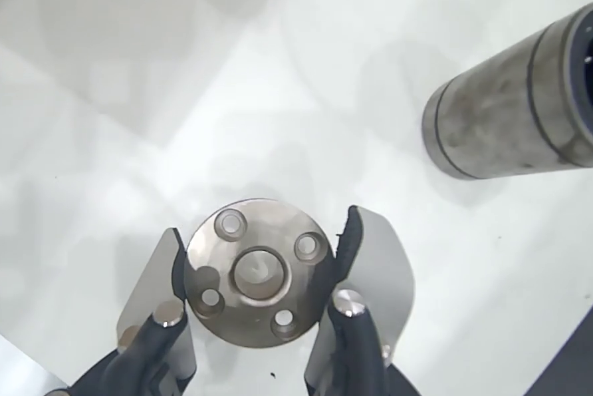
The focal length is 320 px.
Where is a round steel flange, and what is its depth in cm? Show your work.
Position in the image: (258, 272)
Edge pixels: (259, 199), (259, 347)
Span in the image = 347 - 199 = 148 px
Actual span ≈ 5.2 cm
Depth = focal length · actual span / span in the image = 320 · 5.2 / 148 = 11.2 cm
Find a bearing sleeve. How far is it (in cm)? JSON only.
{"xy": [546, 89], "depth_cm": 9.0}
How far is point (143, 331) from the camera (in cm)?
8.7
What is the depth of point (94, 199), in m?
0.147
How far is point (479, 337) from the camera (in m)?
0.163
